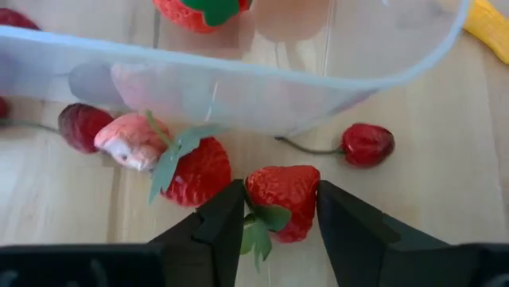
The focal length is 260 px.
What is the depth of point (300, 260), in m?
0.119
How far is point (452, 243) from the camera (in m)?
0.120
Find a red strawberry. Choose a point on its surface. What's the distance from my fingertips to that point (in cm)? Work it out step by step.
Where the fingertips would meet: at (280, 191), depth ≈ 11.0 cm
Red strawberry: at (281, 186), depth ≈ 9.7 cm
Ahead = object depth − fingertip depth = 9.7 − 11.0 = -1.3 cm
Right of the fingertips ≈ -0.1 cm
Down from the fingertips ≈ -0.4 cm
Distance = √(ahead² + right² + down²) = √((-1.3)² + (-0.1)² + (-0.4)²) = 1.4 cm
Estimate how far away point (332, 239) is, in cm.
8.7
